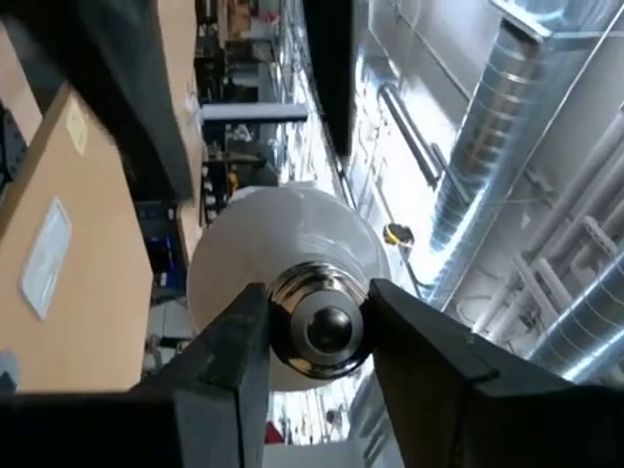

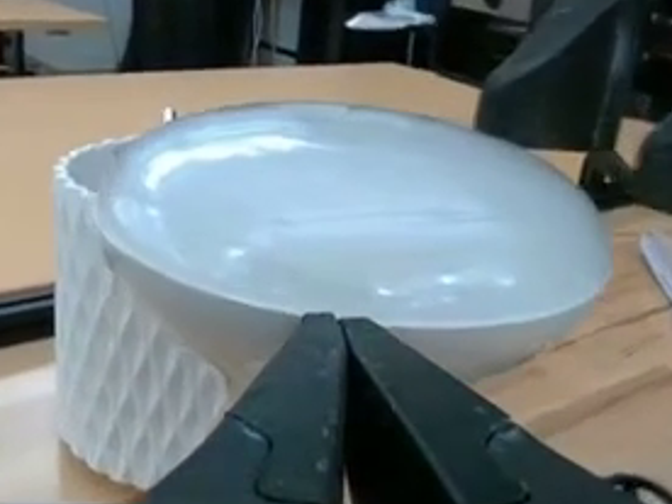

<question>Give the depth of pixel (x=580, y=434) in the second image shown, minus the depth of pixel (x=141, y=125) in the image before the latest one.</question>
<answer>1.0 ft</answer>
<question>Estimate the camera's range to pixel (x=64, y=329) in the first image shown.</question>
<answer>2.1 ft</answer>
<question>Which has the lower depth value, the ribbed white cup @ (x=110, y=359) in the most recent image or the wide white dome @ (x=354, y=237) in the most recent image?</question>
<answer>the wide white dome</answer>
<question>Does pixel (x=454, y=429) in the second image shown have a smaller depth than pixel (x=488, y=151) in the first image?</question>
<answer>yes</answer>
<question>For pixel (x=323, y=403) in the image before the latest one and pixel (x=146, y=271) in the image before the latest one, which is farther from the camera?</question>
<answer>pixel (x=323, y=403) in the image before the latest one</answer>
